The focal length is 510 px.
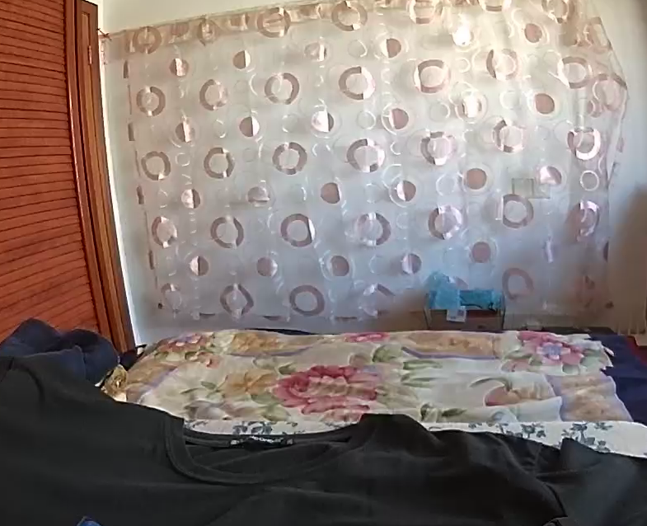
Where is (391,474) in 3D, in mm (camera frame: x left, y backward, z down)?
(-50, -344, 149)

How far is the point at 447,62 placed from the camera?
188.2 cm

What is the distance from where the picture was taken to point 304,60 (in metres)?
1.977

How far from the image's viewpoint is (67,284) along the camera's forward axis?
47.43 inches

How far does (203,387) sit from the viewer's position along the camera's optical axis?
1219 millimetres

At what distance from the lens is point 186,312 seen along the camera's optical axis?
2.231m

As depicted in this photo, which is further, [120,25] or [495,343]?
[120,25]

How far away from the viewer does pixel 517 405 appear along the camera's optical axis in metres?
0.994

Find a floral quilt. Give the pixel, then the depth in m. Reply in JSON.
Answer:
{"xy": [366, 384], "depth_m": 1.167}

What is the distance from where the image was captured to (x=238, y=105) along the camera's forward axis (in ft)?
6.712

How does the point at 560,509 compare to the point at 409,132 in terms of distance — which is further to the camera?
the point at 409,132

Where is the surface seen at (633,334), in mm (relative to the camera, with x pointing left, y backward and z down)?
(-1284, -1857, 233)

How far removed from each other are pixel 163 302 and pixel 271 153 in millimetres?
810

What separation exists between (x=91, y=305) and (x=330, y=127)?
1154 millimetres

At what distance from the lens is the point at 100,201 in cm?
136.7

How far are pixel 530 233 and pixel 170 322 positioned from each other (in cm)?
157.7

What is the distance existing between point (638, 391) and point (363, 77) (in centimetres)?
149.2

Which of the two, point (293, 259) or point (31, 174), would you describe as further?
point (293, 259)
